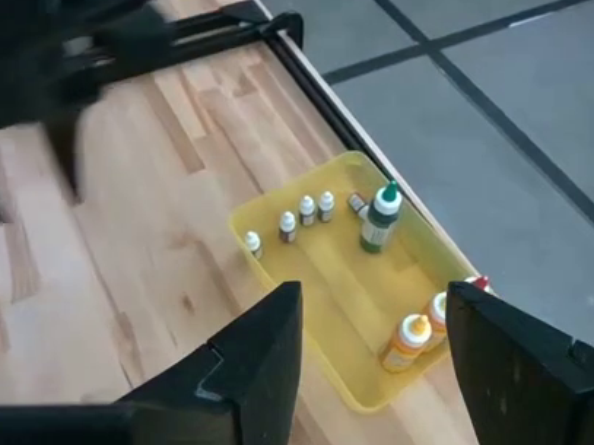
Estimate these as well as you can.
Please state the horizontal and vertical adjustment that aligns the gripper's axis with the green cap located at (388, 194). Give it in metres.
Right 0.042 metres, down 0.091 metres
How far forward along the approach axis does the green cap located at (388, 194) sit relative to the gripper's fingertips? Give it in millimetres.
385 millimetres
